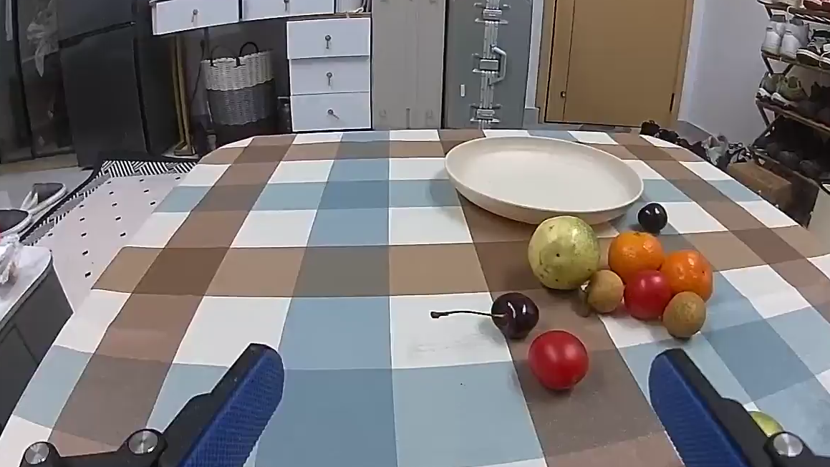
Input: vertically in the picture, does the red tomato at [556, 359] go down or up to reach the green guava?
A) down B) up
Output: B)
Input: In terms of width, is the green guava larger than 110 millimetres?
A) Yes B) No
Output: B)
